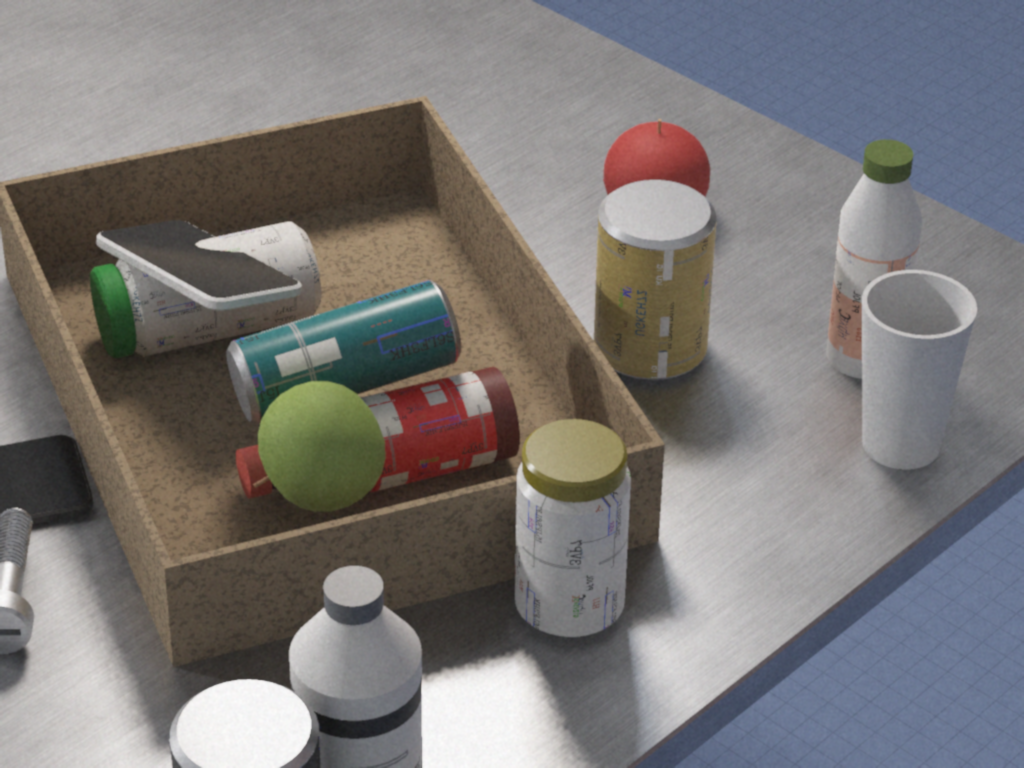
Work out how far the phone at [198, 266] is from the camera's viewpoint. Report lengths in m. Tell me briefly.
I'd estimate 1.73 m.
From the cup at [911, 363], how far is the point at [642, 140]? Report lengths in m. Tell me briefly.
Around 0.31 m.
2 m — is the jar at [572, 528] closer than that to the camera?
yes
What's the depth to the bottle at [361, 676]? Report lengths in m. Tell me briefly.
Its depth is about 1.39 m.
